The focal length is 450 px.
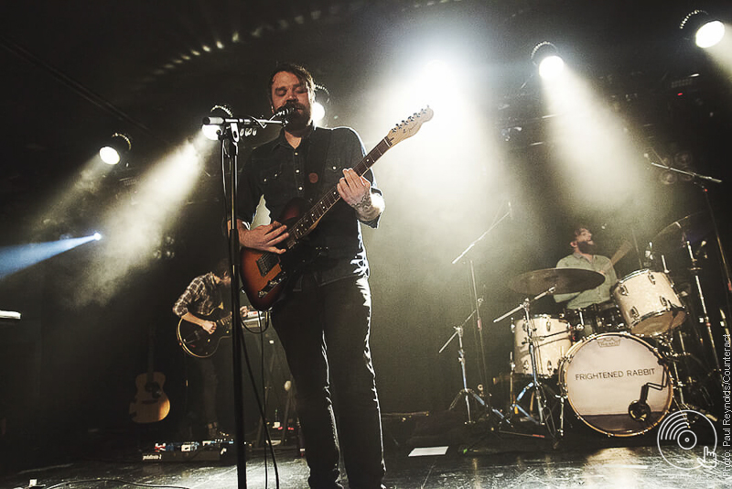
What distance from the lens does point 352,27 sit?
4.41 metres

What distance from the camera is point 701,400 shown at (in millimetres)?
4512

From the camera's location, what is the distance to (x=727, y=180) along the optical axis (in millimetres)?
5027

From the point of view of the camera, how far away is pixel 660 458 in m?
3.01

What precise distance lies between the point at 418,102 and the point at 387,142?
3228 mm

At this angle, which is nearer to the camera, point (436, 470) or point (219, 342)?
point (436, 470)

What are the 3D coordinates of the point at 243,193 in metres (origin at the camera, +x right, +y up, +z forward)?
(-0.65, 0.27, 2.42)

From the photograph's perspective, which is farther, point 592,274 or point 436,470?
point 592,274

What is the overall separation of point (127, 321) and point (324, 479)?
5665 millimetres

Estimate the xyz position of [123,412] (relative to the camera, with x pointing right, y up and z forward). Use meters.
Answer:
(-3.38, -2.33, 6.30)

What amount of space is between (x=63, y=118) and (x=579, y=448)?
6.41 meters

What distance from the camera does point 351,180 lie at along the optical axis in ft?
6.16

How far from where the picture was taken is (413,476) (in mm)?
2938

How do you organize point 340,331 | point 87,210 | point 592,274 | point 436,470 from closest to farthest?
1. point 340,331
2. point 436,470
3. point 592,274
4. point 87,210

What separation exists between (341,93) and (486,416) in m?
3.89

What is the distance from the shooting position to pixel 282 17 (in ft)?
14.0

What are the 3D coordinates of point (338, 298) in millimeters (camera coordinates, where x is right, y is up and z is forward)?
(-123, -236, 1996)

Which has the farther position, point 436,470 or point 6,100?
point 6,100

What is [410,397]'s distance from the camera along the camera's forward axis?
5734mm

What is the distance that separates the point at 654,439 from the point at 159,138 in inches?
250

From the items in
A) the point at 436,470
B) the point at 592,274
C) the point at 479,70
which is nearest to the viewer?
the point at 436,470

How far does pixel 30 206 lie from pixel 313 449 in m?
6.03

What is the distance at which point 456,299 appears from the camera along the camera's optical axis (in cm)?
597
